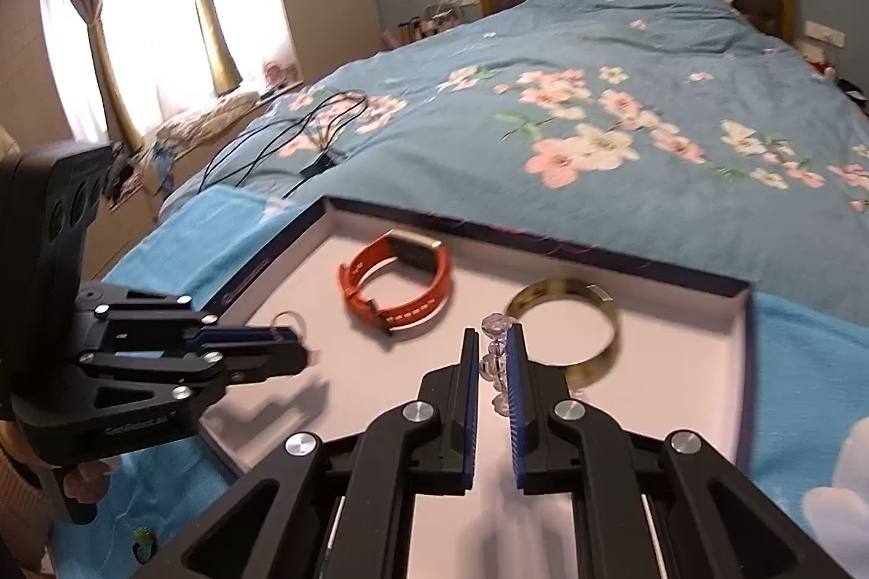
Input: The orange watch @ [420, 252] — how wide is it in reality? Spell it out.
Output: Seven centimetres
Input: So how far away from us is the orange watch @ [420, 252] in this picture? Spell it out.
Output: Twenty-three centimetres
